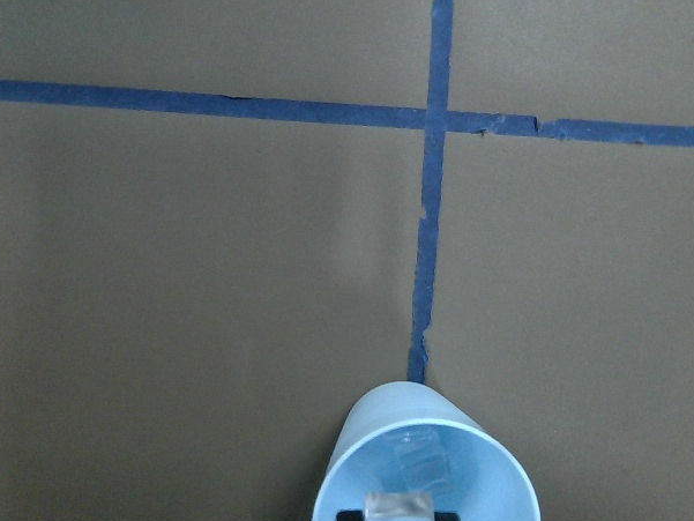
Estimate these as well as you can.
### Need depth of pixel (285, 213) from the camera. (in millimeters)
255 mm or so.

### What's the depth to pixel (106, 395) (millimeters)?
That's 260 mm.

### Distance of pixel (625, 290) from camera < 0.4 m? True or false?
true

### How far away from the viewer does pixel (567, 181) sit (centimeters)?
It's about 25 cm away.

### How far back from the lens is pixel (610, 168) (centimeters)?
I'd estimate 25 cm.

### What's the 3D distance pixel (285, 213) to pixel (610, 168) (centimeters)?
About 16 cm apart.

